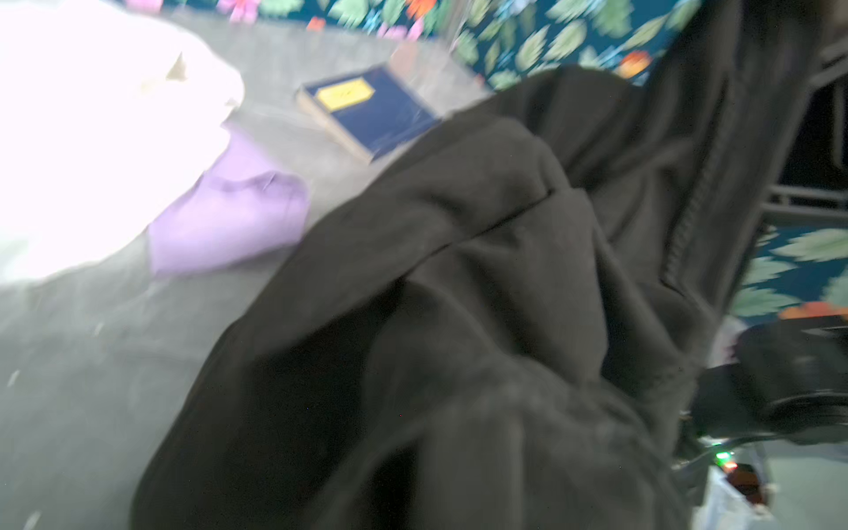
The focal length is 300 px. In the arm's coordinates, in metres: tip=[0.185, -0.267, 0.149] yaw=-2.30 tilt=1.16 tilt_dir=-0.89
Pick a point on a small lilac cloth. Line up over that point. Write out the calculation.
Small lilac cloth: pixel (240, 214)
Where the gripper would land: (330, 480)
Gap right in the image ≈ -0.112 m
Gap up in the image ≈ 0.185 m
Image right, in the arm's axes = (cos(yaw), sin(yaw)) = (cos(-2.30), sin(-2.30)) = (-0.666, -0.746)
Image up, in the arm's axes = (-sin(yaw), cos(yaw)) = (0.746, -0.666)
Move = gap right * image right + gap up * image up = -0.112 * (-0.666, -0.746) + 0.185 * (0.746, -0.666) = (0.213, -0.040) m
Target = tip + move = (0.185, -0.267) + (0.213, -0.040) = (0.398, -0.307) m
Distance to move = sqrt(0.213^2 + (-0.040)^2) = 0.217 m
Already lined up (within 0.02 m)? 0.217 >= 0.02, so no
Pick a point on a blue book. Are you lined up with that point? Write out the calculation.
Blue book: pixel (366, 107)
Where the gripper would land: (330, 480)
Gap right in the image ≈ -0.017 m (measured in the arm's xy plane; from this camera angle, the point appears right of the landing spot)
Gap up in the image ≈ 0.408 m
Image right, in the arm's axes = (cos(yaw), sin(yaw)) = (cos(-2.30), sin(-2.30)) = (-0.666, -0.746)
Image up, in the arm's axes = (-sin(yaw), cos(yaw)) = (0.746, -0.666)
Move = gap right * image right + gap up * image up = -0.017 * (-0.666, -0.746) + 0.408 * (0.746, -0.666) = (0.316, -0.259) m
Target = tip + move = (0.185, -0.267) + (0.316, -0.259) = (0.501, -0.526) m
Distance to move = sqrt(0.316^2 + (-0.259)^2) = 0.409 m
Lined up (within 0.02 m)? 0.409 >= 0.02, so no
